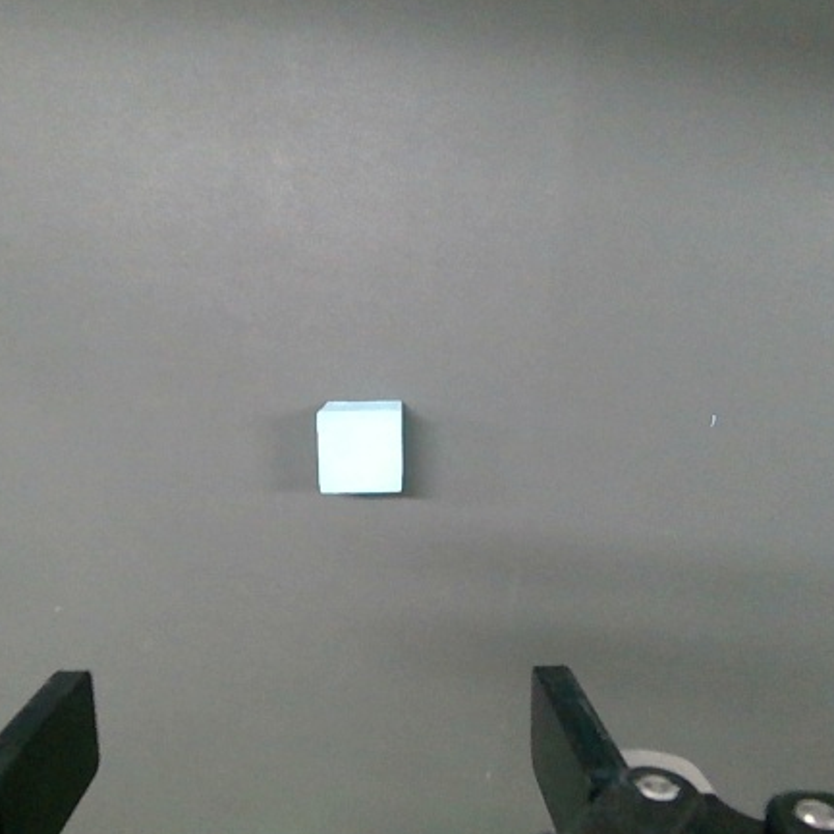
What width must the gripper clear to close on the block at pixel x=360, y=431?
Maybe 60 millimeters.
